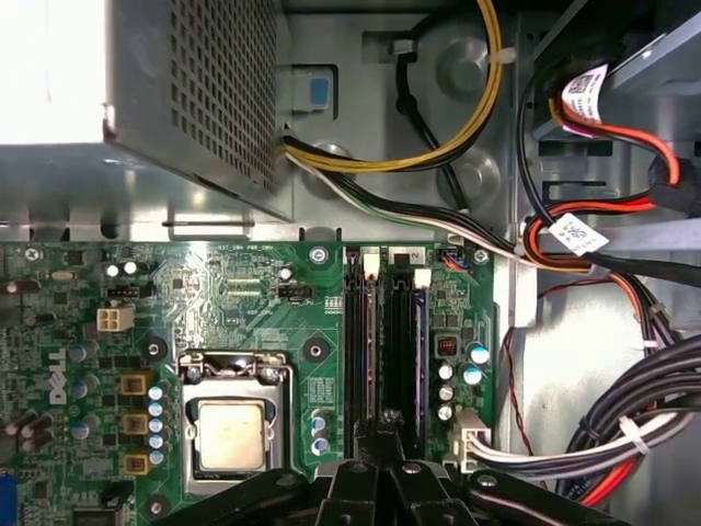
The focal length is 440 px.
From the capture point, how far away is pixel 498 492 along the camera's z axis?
9.5 cm

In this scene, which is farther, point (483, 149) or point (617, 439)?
point (483, 149)

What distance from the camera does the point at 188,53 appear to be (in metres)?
0.081

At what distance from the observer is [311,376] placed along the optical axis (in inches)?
7.76

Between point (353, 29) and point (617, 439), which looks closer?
point (617, 439)

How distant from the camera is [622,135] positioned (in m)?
0.126

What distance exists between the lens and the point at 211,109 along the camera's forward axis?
0.094m

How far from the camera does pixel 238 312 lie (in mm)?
198

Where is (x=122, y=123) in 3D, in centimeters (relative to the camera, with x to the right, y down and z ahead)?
(-3.0, -2.0, 5.8)

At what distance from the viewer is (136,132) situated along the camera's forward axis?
0.061 meters

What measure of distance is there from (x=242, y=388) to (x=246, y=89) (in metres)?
0.127

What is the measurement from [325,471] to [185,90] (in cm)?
9.1

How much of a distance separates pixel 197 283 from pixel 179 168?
0.425 ft

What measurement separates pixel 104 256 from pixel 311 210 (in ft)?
0.320

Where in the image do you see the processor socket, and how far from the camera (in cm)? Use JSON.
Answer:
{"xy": [232, 429], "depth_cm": 19.3}

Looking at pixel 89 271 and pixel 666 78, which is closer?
pixel 666 78

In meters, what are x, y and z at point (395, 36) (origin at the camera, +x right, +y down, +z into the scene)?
(0.022, -0.109, 0.202)

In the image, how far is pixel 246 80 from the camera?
0.125 m
